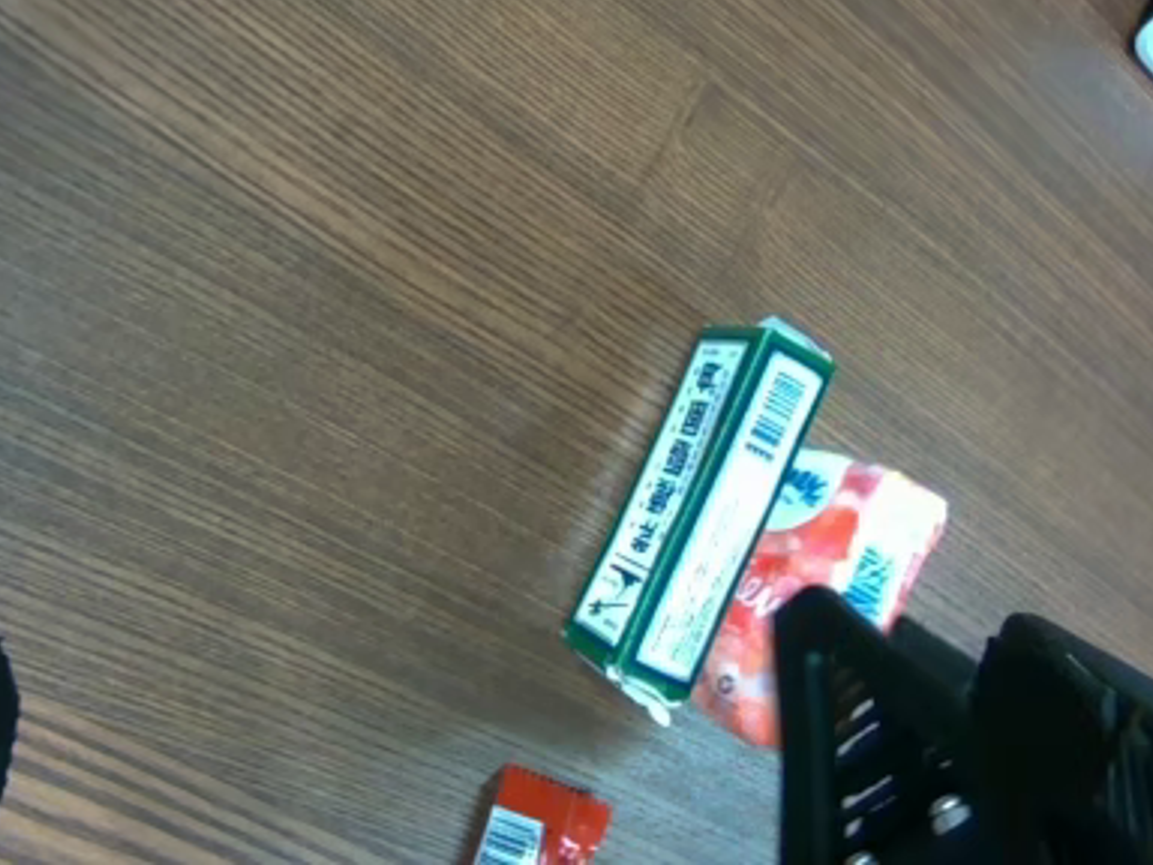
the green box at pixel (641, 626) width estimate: 35 millimeters
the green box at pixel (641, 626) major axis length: 98 millimeters
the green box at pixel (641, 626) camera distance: 235 millimeters
